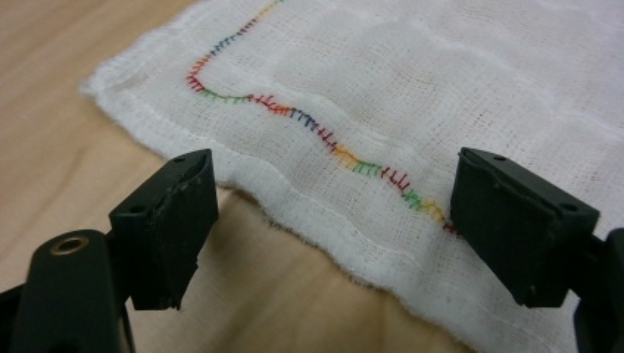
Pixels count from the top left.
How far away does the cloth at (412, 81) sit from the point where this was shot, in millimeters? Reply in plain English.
The range from the camera to the cloth at (412, 81) is 123 millimetres.
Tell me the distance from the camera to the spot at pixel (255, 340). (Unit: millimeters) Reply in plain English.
By my estimate, the spot at pixel (255, 340) is 89 millimetres from the camera.
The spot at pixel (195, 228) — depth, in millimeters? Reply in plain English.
Along the camera's viewing axis, the spot at pixel (195, 228) is 78 millimetres out.
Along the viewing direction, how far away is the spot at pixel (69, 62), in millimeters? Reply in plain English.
In this image, the depth of the spot at pixel (69, 62) is roughly 129 millimetres.
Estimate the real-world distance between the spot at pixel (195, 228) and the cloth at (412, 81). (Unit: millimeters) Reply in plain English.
The spot at pixel (195, 228) and the cloth at (412, 81) are 95 millimetres apart.
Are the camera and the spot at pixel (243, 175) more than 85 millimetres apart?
Yes.
